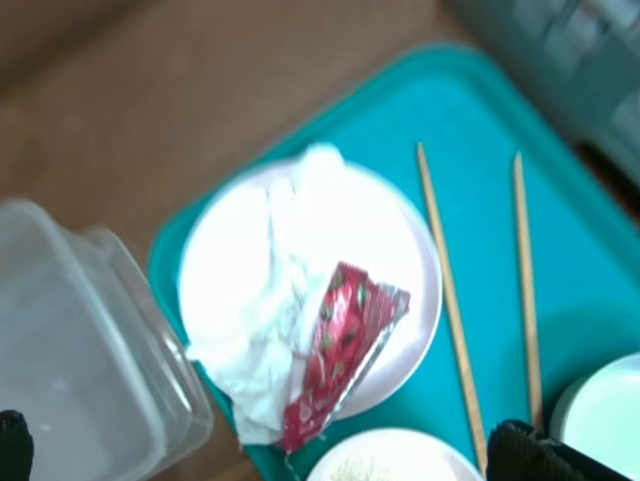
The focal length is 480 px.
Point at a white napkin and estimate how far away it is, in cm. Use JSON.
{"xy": [254, 360], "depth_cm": 34.4}
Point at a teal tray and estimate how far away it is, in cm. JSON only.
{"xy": [620, 308], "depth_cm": 32.7}
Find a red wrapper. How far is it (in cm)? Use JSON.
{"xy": [364, 308], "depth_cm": 33.4}
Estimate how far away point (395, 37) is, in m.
0.38
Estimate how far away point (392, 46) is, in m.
0.38
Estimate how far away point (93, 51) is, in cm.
42.7
